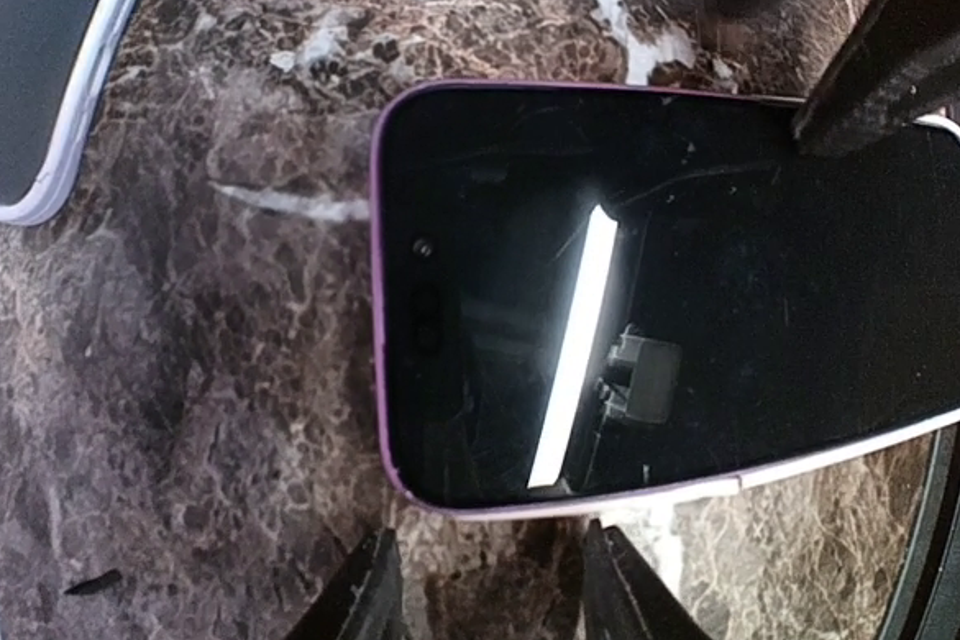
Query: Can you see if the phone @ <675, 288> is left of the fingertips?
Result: No
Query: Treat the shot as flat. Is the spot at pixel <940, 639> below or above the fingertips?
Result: Below
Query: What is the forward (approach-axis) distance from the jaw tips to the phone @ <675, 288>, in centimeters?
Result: About 2 cm
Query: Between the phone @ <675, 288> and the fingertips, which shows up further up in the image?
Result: The phone @ <675, 288>
